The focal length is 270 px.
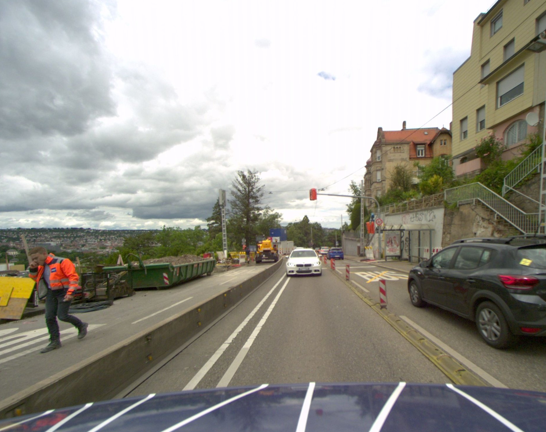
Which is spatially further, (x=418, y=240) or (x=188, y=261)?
(x=418, y=240)

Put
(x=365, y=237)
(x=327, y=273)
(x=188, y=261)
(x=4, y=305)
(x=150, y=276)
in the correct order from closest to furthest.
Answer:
(x=4, y=305) → (x=150, y=276) → (x=188, y=261) → (x=327, y=273) → (x=365, y=237)

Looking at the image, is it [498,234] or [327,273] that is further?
[327,273]

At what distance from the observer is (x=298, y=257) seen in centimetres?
1568

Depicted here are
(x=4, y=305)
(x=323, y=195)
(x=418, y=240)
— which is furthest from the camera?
(x=323, y=195)

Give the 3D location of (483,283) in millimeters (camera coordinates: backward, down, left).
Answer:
(-3516, 986, -3188)

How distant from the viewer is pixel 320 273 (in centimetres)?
1507

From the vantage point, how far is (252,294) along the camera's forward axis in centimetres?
938

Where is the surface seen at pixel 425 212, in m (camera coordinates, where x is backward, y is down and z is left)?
(-17.81, -0.33, -10.88)

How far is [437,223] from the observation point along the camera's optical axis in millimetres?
16084

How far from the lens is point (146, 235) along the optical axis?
77312 mm

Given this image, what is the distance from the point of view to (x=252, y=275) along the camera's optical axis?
1679cm

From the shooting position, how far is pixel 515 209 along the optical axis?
1019cm

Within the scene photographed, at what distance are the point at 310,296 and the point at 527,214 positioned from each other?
11.6 meters

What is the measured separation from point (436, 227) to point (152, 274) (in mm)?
16227

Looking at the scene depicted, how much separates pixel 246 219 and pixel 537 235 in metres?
45.6

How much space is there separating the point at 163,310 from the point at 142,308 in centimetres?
96

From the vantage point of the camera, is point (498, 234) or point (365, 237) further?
point (365, 237)

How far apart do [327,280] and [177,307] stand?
6856mm

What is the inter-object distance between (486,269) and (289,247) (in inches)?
2411

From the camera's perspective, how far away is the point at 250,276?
16.2m

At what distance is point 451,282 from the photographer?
4279 millimetres

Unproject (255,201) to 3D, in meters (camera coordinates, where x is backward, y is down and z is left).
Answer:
(-52.76, -2.53, 2.90)
